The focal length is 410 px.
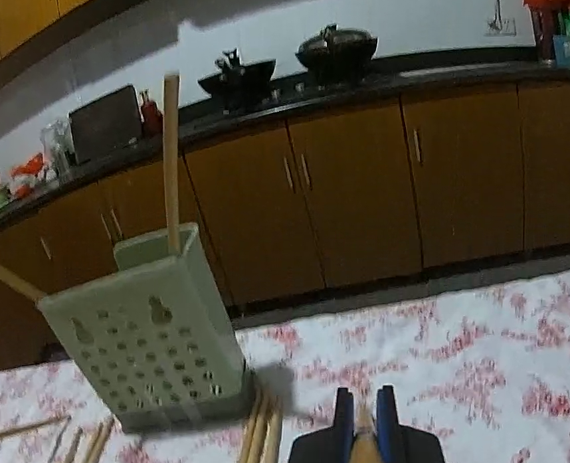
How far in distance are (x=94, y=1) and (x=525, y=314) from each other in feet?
6.265

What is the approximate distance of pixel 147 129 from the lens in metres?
1.921

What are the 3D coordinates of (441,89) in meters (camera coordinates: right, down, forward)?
(0.493, -0.492, 1.236)

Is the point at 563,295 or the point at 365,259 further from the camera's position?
the point at 365,259

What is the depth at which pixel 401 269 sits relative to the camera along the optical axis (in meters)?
1.515

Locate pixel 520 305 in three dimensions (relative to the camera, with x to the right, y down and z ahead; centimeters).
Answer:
(22.0, 6.5, 33.3)

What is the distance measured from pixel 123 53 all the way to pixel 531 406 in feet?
7.165

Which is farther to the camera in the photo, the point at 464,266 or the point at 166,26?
the point at 166,26

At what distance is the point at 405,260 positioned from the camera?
149.5 cm

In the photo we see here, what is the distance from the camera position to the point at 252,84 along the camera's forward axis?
1508 mm

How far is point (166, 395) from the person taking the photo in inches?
11.70

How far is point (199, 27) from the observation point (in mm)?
1770

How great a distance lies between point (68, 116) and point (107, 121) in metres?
0.275

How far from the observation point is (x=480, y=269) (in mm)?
1495

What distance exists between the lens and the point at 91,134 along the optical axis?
1.949m

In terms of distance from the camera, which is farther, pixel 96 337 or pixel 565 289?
pixel 565 289

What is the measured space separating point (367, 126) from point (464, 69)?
53.6 centimetres

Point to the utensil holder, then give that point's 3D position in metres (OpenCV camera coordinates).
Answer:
(148, 339), at (-0.100, 0.073, 0.275)
